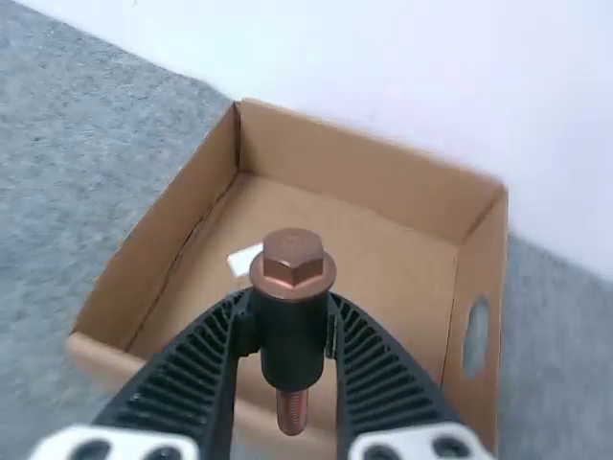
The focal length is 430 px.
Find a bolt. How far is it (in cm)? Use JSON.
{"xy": [292, 402], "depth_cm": 14.0}
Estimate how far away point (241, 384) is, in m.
0.251
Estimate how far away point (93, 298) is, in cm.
20.3
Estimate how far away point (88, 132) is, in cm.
35.1
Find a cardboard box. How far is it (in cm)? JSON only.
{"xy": [412, 224], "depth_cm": 32.9}
